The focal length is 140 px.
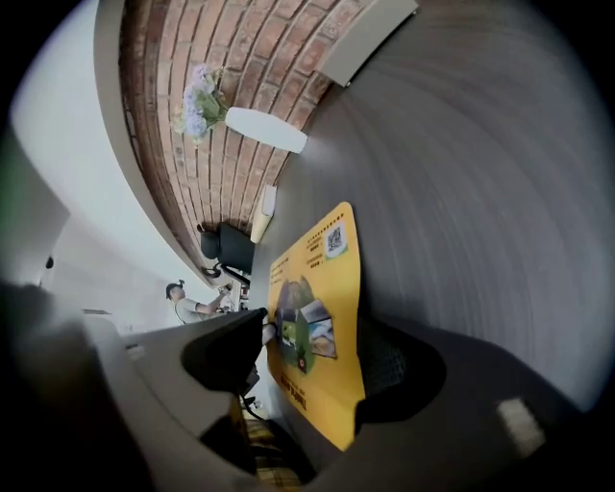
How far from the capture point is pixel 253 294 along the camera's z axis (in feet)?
1.878

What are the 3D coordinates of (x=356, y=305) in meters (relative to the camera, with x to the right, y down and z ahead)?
(0.036, 0.047, 0.106)

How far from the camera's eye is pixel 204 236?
87.8 centimetres

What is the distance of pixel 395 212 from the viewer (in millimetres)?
93

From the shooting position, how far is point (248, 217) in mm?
863

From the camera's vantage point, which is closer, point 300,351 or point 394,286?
point 394,286

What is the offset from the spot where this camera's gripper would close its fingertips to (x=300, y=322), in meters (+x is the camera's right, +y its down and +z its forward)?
(-0.006, 0.050, 0.072)

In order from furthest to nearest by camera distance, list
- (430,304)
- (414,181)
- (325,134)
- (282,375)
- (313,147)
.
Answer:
(313,147) → (325,134) → (282,375) → (414,181) → (430,304)

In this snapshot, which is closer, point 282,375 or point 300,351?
point 300,351

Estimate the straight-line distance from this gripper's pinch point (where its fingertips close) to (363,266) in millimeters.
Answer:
61

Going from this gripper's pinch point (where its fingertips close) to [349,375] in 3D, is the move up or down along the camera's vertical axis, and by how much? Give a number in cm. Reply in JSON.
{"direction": "down", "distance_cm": 5.1}

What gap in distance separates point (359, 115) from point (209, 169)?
65.3cm

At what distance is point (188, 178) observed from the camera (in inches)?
21.47

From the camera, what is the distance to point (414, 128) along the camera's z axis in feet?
0.266

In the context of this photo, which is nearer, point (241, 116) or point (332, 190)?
point (332, 190)

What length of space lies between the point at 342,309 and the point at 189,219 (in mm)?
1173

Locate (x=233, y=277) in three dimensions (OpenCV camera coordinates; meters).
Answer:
(-0.696, 0.296, 1.212)

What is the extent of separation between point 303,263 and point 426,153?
18.3cm

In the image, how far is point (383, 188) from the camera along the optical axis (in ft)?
0.345

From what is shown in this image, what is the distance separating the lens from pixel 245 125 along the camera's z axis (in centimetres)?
28.0

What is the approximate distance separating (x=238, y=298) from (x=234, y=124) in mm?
2160

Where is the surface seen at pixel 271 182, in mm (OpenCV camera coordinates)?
(-173, -283, 615)

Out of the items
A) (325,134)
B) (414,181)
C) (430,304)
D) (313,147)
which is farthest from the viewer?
(313,147)

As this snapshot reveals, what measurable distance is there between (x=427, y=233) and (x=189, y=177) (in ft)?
2.809

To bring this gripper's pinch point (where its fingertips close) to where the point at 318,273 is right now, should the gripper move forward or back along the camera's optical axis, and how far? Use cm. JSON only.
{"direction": "forward", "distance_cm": 5.8}

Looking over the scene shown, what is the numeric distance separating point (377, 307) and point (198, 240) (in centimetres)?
153.9

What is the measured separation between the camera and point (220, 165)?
515mm
